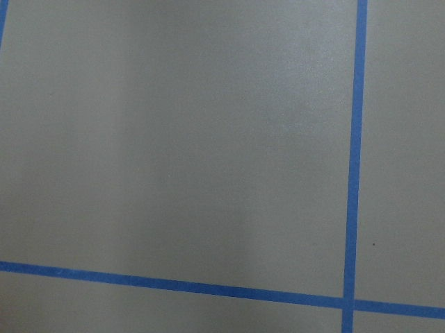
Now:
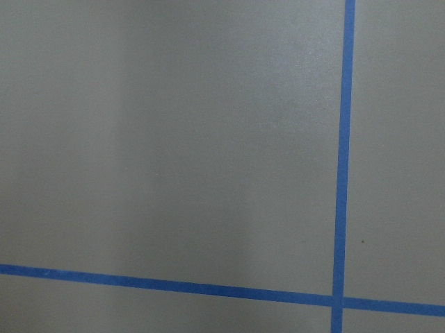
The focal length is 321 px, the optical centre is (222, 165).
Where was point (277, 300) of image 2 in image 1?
[288, 301]
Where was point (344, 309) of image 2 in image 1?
[355, 312]
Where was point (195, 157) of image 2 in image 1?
[206, 158]
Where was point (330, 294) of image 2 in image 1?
[341, 296]
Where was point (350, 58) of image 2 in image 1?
[361, 62]
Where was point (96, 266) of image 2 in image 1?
[108, 266]
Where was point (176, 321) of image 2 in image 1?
[187, 321]
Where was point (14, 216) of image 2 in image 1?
[27, 215]
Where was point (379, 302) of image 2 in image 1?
[389, 305]
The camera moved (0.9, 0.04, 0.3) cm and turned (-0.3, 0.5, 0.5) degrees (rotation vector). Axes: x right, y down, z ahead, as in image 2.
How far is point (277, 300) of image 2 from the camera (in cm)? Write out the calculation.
In image 1: (288, 301)
Lens distortion: small
With the camera's turn undone = (288, 301) rotated by (0.3, -0.5, -0.5) degrees = (286, 298)
Disparity in x = 286 - 277 = 9 px, too small to triangulate
Depth by eye: about 30.5 cm
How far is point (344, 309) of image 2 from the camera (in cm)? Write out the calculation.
In image 1: (355, 312)
Lens distortion: small
With the camera's turn undone = (355, 312) rotated by (0.3, -0.5, -0.5) degrees = (353, 308)
Disparity in x = 353 - 344 = 9 px, too small to triangulate
Depth by eye: about 29.9 cm
